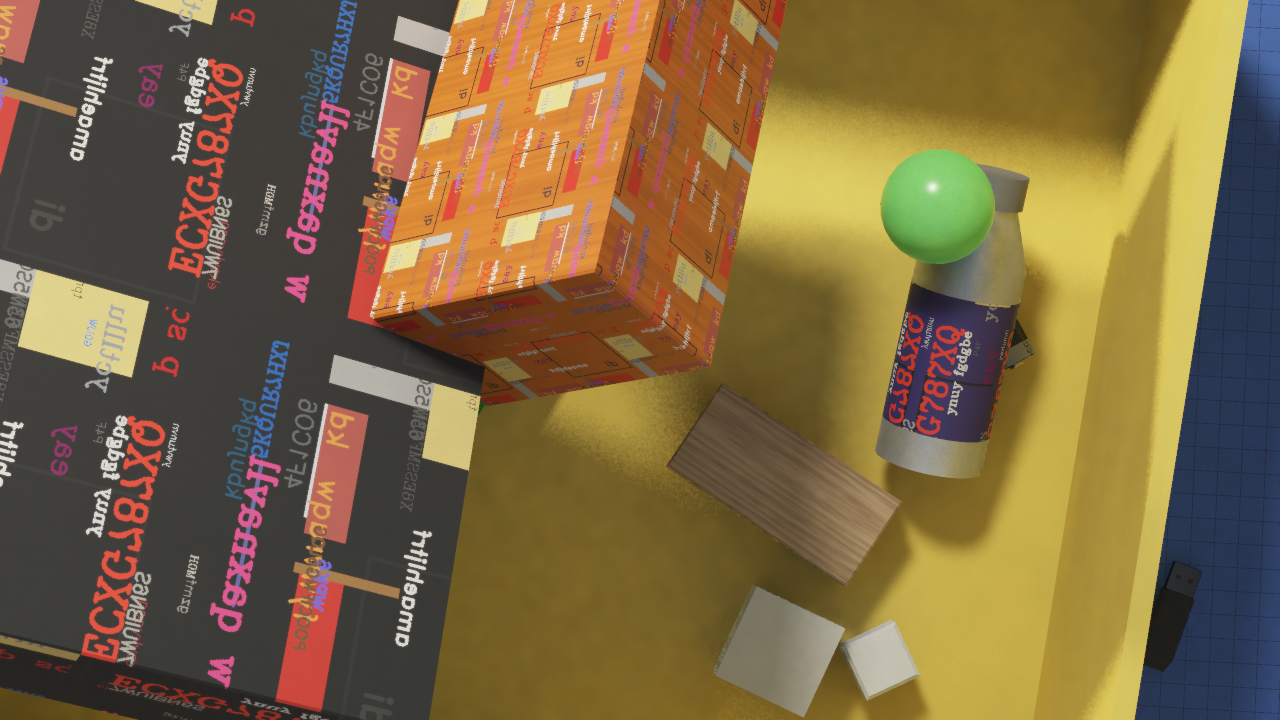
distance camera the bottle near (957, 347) Approx. 1006 millimeters
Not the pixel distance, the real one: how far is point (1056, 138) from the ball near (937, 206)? Approx. 124 millimeters
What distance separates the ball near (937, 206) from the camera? Approx. 964 millimeters
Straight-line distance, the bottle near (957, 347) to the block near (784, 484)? Approx. 89 millimeters
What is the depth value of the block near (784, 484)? Approx. 1029 millimeters
